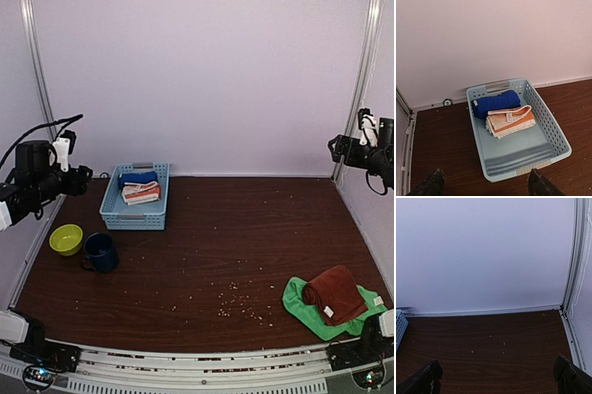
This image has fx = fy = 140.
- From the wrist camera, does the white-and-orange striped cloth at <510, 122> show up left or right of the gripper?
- Should be right.
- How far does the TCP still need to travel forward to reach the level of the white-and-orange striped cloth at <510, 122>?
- 0.261 m from the fingertips.
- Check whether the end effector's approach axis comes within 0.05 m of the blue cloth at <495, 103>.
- no
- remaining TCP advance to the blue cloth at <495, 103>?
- Approximately 0.330 m.
